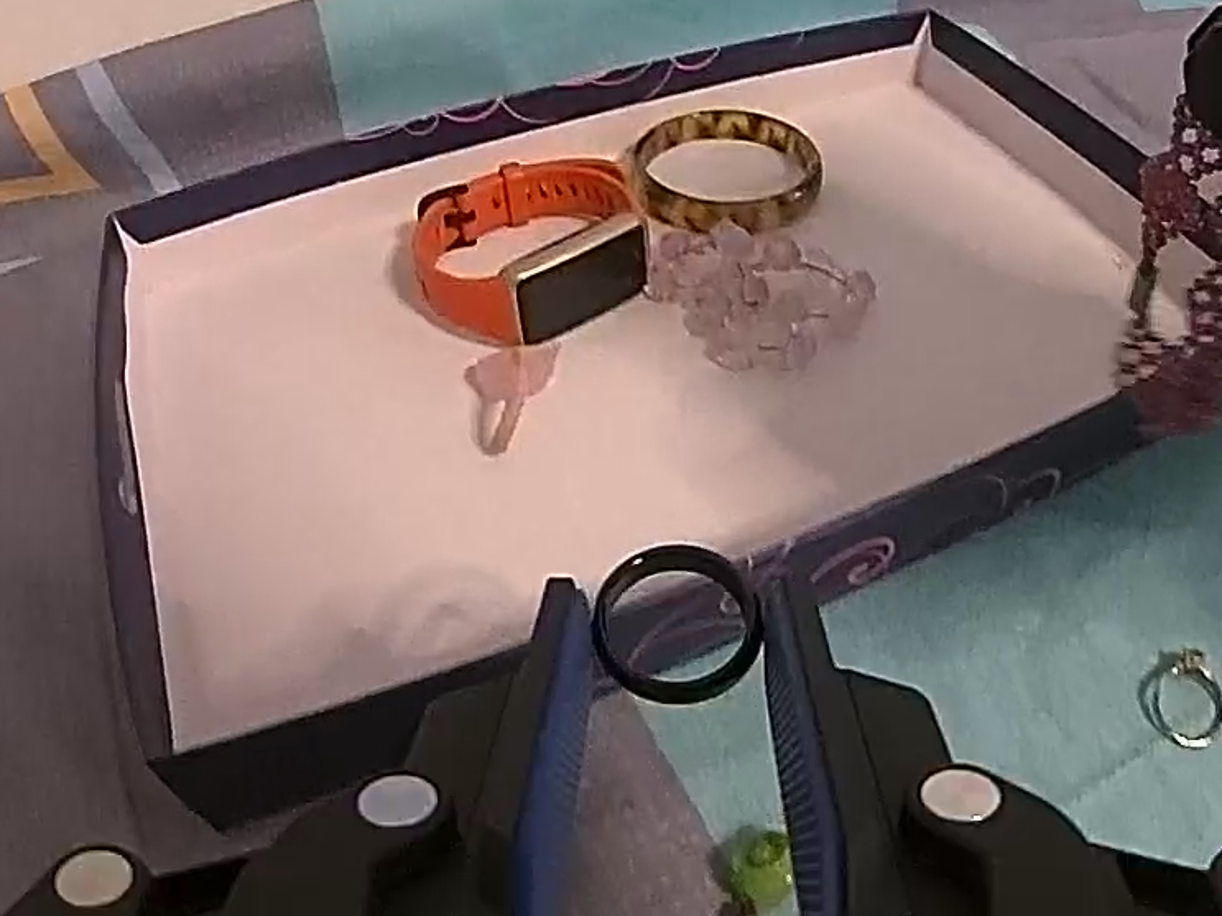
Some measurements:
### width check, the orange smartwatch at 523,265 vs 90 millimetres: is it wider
No.

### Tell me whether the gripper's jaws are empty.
No, they hold a black ring.

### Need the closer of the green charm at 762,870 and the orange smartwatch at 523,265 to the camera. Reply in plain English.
The green charm is nearer.

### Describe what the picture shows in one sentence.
A gripper holds a black ring in front of a shallow, dark-sided box with a white interior, which contains an orange-strapped smartwatch, a patterned bangle, a pale beaded item and a small pink item, all on a patterned cloth.

